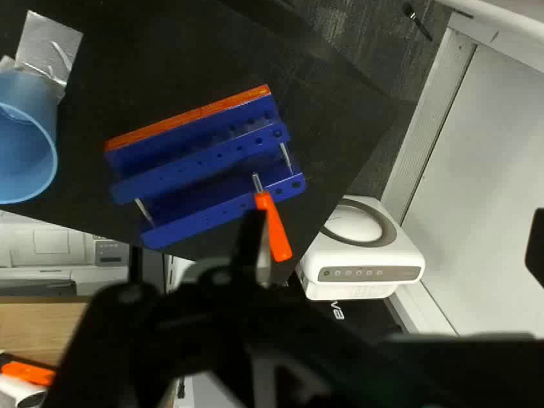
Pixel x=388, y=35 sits 176.2 cm from the camera.
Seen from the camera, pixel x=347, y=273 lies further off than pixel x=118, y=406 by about 168.6 cm.
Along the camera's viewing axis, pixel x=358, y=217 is 200.9 cm out.
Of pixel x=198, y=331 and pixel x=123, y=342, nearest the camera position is pixel x=123, y=342.
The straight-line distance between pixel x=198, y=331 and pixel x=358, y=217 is 193.4 cm.
